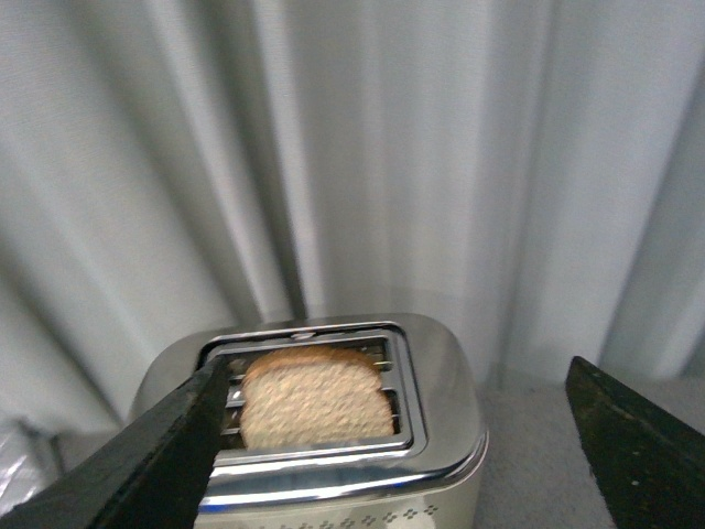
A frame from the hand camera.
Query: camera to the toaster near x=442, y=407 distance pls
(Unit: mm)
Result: 305 mm
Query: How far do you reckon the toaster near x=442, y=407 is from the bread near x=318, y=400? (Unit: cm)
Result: 8.7 cm
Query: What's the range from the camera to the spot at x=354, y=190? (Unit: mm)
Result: 405 mm
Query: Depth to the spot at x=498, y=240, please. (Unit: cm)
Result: 41.9 cm
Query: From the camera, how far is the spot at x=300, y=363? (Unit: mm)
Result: 344 mm
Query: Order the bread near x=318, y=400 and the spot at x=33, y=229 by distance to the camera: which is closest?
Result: the bread near x=318, y=400
